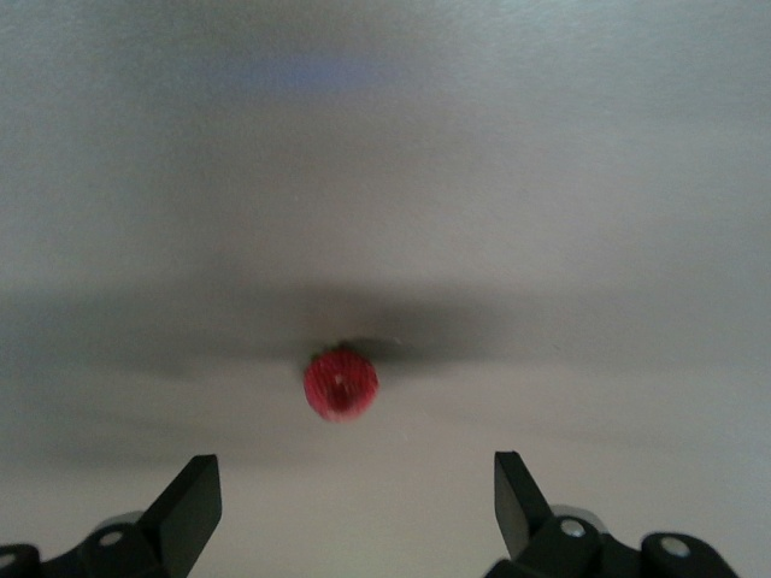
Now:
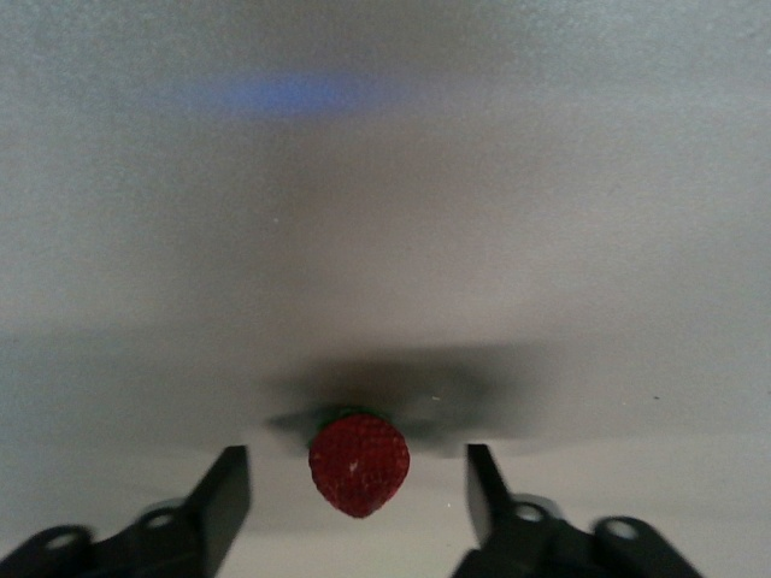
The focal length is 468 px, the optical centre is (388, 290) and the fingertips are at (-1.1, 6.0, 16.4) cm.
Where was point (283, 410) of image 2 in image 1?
[278, 347]
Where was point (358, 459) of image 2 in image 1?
[342, 376]
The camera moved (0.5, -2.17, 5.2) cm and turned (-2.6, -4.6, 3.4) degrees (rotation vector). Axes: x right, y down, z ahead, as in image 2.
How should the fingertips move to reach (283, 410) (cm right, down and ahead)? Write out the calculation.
In image 1: (278, 347)
Lens distortion: small
Corrected for the turn = (278, 347) rotated by (2.6, 4.6, -3.4) degrees = (320, 330)
Shift in y = 330 − 410 = -80 px
Pixels from centre = 330 − 290 = 40 px
Depth = (focal length × move down − pixels from centre × move ahead) / shift = (468 × (-2.17) − 40 × 5.2) / (-80) = (-1015.56 − 208) / (-80) = -1223.56 / (-80) = 15.3 cm
Right of the camera = (x − centre x) × depth / focal length = (283 − 388) × 15.3 / 468 = -3.4 cm
Down from the camera = (y − centre y) × depth / focal length = (410 − 290) × 15.3 / 468 = 3.9 cm
From the fingertips = (right, down, depth) − fingertips = (-3.4, 3.9, 15.3) − (-1.1, 6.0, 16.4) = (-2.3, -2.1, -1.1) cm
Would closing now pinch that exact spot? no
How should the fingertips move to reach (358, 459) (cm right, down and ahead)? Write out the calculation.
In image 1: (342, 376)
Lens distortion: small
Corrected for the turn = (342, 376) rotated by (2.6, 4.6, -3.4) degrees = (384, 355)
Shift in y = 355 − 459 = -104 px
Pixels from centre = 355 − 290 = 65 px
Depth = (focal length × move down − pixels from centre × move ahead) / shift = (468 × (-2.17) − 65 × 5.2) / (-104) = (-1015.56 − 338) / (-104) = -1353.56 / (-104) = 13.0 cm
Right of the camera = (x − centre x) × depth / focal length = (358 − 388) × 13.0 / 468 = -0.8 cm
Down from the camera = (y − centre y) × depth / focal length = (459 − 290) × 13.0 / 468 = 4.7 cm
From the fingertips = (right, down, depth) − fingertips = (-0.8, 4.7, 13.0) − (-1.1, 6.0, 16.4) = (0.3, -1.3, -3.4) cm
Would closing now pinch that exact spot? maybe
